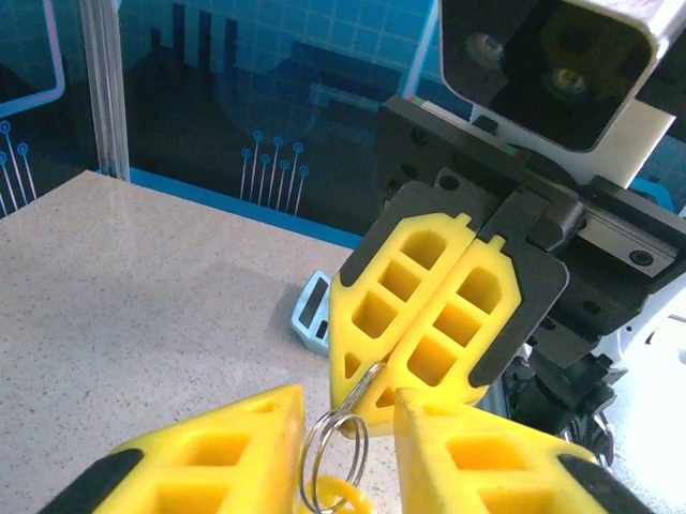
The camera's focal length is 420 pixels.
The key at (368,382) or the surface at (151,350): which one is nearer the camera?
key at (368,382)
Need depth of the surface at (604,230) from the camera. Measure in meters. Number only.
0.122
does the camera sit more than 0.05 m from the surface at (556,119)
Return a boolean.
True
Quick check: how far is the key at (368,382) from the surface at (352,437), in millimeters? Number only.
16
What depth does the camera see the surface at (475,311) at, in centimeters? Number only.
11.0
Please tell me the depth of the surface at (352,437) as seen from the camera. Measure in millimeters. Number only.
109
